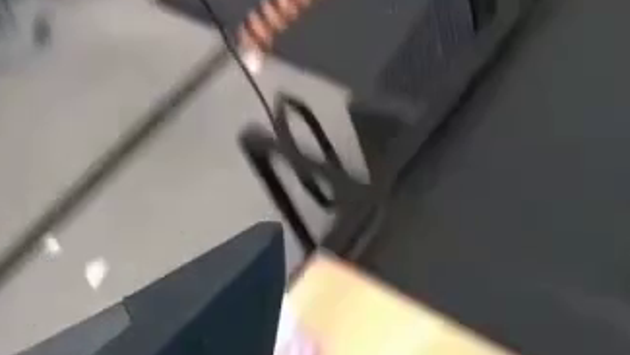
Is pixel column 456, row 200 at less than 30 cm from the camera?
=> No.
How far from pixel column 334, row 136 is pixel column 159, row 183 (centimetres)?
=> The straight-line distance between pixel column 159, row 183 and pixel column 334, row 136 is 46.7 cm.
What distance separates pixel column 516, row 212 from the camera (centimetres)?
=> In camera coordinates, pixel column 516, row 212 has a depth of 44.4 cm.
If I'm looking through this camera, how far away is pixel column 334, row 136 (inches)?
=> In camera coordinates, pixel column 334, row 136 has a depth of 62.8 in.
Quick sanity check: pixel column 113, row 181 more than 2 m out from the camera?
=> No.
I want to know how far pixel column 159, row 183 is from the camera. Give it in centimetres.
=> Along the camera's viewing axis, pixel column 159, row 183 is 168.4 cm out.
